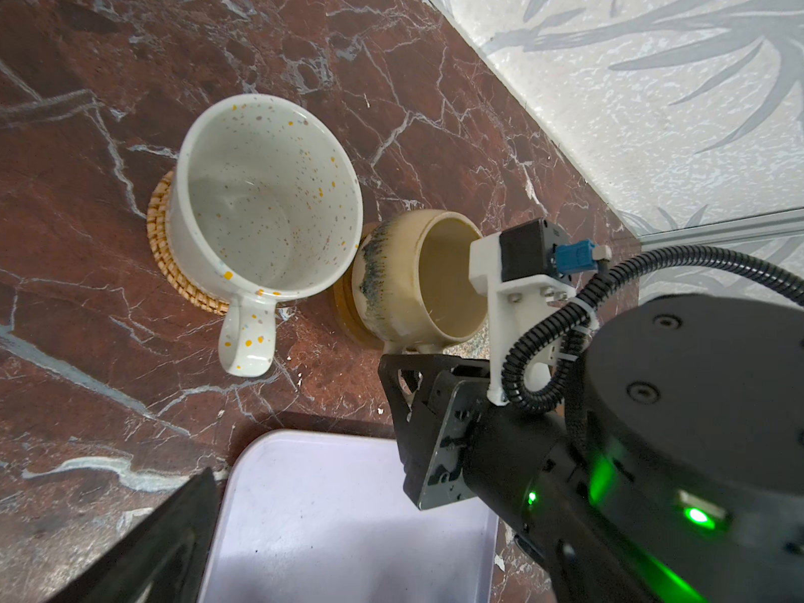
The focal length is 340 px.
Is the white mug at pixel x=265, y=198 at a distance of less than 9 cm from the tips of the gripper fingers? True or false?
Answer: False
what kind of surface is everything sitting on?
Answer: Reddish-brown marble-patterned surface
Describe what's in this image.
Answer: A black robot arm with a green light is next to a beige mug, with a speckled white mug on a woven coaster and a pale lilac tray nearby on a veined reddish-brown surface.
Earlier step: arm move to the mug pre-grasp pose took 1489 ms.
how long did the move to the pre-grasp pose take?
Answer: 1489 ms
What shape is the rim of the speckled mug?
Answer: The rim is round.
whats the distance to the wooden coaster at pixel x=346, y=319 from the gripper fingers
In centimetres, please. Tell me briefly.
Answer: The wooden coaster at pixel x=346, y=319 lies roughly 19.2 cm from the fingertips.
